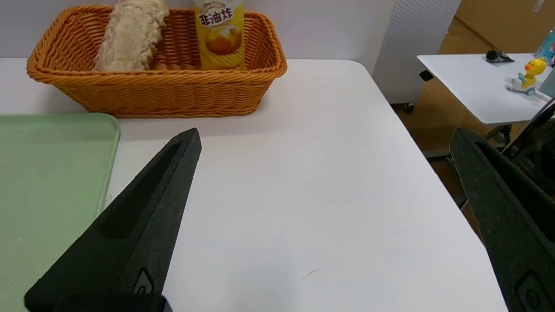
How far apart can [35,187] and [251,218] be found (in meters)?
0.230

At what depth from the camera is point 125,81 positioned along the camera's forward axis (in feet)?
1.230

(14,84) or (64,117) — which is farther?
(14,84)

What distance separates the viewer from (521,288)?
7.9cm

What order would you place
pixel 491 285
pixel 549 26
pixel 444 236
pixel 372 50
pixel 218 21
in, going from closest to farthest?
1. pixel 491 285
2. pixel 444 236
3. pixel 218 21
4. pixel 372 50
5. pixel 549 26

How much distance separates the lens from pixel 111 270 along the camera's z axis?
0.067 meters

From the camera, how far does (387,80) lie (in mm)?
1665

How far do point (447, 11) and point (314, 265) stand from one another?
1.533 meters

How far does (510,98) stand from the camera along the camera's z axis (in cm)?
106.9

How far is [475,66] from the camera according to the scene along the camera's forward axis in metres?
1.208

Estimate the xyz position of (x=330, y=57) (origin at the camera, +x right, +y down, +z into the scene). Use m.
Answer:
(0.103, -0.190, 0.631)

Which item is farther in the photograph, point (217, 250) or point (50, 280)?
point (217, 250)

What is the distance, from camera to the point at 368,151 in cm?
45.3

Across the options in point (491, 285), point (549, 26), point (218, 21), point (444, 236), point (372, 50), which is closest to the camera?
point (491, 285)

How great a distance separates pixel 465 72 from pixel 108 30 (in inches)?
46.42

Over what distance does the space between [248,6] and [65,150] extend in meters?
0.341

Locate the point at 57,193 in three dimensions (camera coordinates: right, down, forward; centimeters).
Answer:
(-23.0, 3.9, 35.7)

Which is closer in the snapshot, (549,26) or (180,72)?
(180,72)

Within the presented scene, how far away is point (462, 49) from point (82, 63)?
9.344 feet

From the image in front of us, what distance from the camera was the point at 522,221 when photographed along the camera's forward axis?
0.079 meters

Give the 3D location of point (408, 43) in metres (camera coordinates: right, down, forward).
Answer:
(0.625, -0.536, 1.524)

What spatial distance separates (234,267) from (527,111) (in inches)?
44.86

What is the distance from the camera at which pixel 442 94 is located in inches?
80.55
